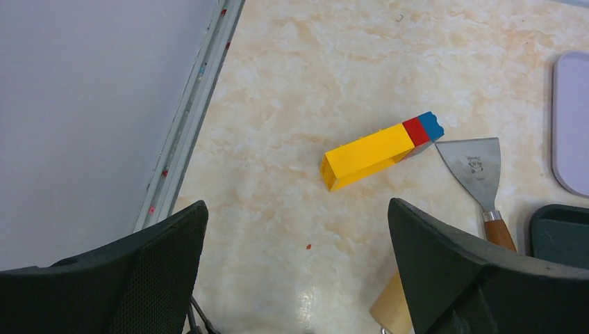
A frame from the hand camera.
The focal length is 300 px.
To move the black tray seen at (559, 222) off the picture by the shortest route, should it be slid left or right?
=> right
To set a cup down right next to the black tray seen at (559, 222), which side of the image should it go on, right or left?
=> right
